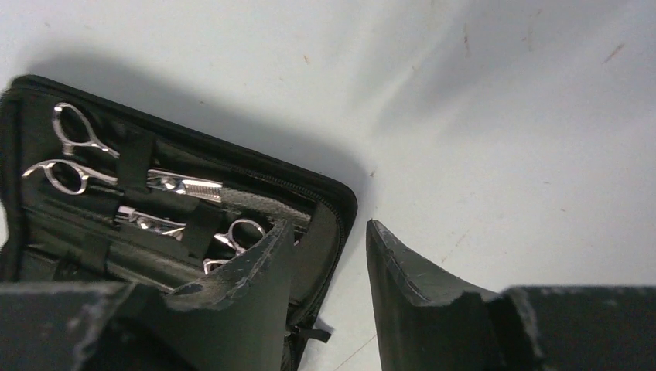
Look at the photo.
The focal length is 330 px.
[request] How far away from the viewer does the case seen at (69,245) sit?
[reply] Around 0.227m.
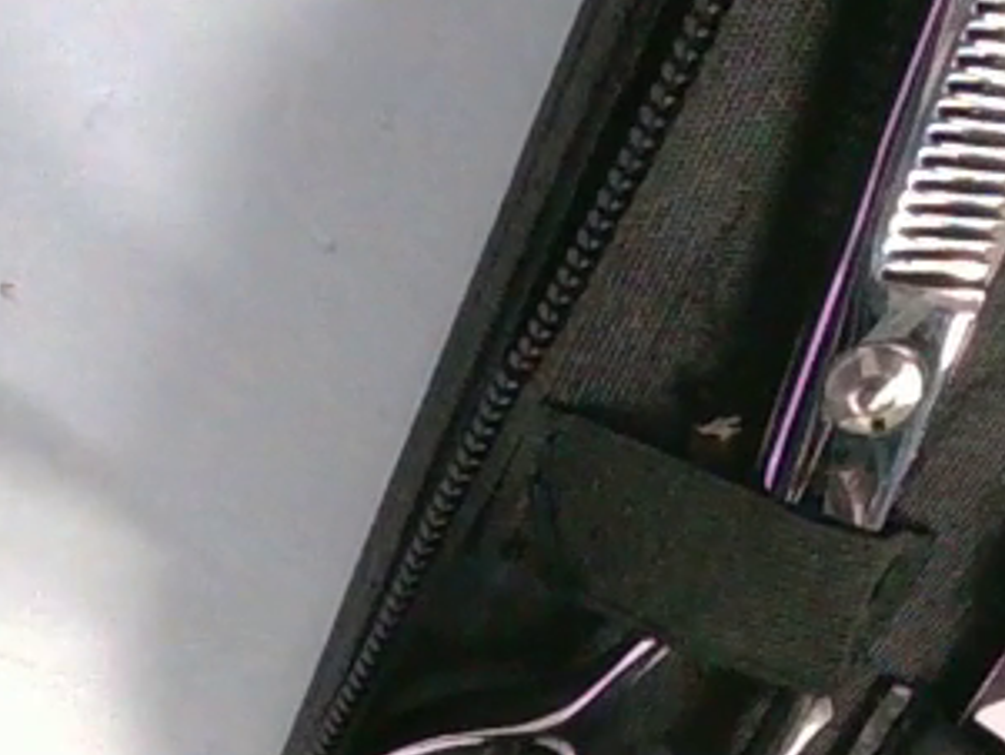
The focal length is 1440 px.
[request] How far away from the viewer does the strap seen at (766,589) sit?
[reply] Around 0.134m.
